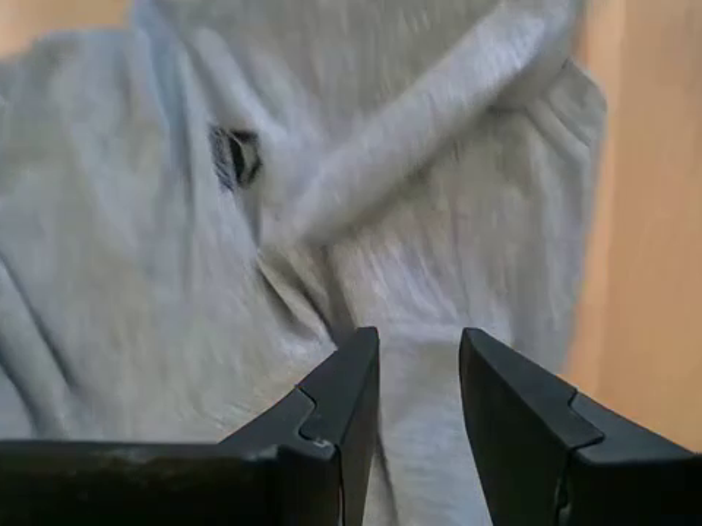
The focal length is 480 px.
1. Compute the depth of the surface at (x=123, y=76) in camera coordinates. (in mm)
243 millimeters.
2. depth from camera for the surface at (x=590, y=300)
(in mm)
I'd say 171 millimeters.
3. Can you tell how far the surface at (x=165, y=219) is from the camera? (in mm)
It's roughly 212 millimeters from the lens.
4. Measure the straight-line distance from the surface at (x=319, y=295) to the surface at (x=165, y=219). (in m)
Somewhere around 0.083 meters.
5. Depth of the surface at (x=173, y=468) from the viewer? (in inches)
Its depth is about 1.4 inches.
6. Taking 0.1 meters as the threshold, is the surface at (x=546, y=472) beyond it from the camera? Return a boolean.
false
